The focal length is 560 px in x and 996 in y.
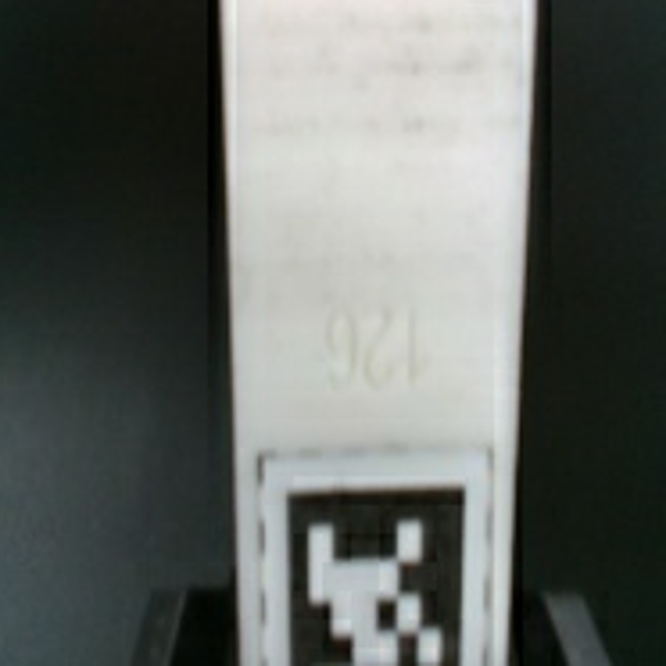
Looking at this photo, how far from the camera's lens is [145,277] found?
88mm

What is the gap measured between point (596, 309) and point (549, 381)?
0.035 feet

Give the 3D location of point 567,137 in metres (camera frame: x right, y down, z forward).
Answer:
(0.039, -0.018, 0.094)

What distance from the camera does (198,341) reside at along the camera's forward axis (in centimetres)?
9.2

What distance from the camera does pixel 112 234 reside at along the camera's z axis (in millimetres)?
86

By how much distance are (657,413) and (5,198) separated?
116mm

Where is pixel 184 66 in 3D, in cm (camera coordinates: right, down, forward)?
(-2.1, -2.2, 8.2)

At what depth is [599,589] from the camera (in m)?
0.120

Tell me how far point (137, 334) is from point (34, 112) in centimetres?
2.3

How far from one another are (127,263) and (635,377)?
0.092 metres

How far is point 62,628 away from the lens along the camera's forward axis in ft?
0.332

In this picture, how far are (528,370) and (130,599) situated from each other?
76 millimetres

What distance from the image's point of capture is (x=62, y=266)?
0.086 metres

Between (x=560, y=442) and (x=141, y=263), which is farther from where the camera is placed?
(x=560, y=442)

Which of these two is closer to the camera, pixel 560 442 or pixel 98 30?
pixel 98 30

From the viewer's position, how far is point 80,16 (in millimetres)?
78

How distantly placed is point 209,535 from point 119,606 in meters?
0.018

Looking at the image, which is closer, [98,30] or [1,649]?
[98,30]

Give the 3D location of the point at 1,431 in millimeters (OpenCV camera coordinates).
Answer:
(-53, 9, 90)

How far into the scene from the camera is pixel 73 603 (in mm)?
100

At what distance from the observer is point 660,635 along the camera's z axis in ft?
0.414
